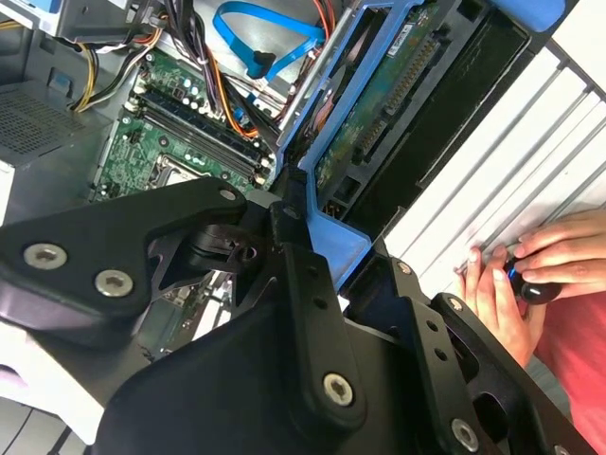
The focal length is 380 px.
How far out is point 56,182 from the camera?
35.7 cm

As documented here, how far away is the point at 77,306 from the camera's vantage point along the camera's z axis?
6.2 centimetres

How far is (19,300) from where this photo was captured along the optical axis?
0.06 m

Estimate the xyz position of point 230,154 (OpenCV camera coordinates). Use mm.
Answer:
(-76, -76, 404)

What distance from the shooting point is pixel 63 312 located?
6.2 cm

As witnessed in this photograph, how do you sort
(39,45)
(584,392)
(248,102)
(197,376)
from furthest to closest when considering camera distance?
(584,392) > (39,45) > (248,102) > (197,376)

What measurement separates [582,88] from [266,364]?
1.503 feet

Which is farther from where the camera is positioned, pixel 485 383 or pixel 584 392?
pixel 584 392

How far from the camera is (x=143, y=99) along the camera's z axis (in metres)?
0.37

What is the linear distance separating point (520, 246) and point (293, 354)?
45.9cm

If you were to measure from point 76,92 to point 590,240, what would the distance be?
1.873 ft

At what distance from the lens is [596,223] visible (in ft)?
1.34

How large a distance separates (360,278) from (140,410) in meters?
0.10

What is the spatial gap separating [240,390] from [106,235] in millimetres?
42

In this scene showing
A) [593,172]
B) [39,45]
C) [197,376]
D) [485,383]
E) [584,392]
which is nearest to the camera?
[197,376]

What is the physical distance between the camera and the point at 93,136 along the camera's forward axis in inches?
15.04

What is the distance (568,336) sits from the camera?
563 millimetres

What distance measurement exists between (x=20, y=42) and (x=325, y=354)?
1.502 feet

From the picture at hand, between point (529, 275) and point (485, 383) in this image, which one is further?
point (529, 275)

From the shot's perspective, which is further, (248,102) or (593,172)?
(593,172)

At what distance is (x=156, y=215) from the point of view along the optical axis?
90mm

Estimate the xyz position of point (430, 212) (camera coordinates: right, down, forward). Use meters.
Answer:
(0.155, -0.014, 0.451)

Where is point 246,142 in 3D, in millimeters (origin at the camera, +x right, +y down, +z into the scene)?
(-58, -86, 395)
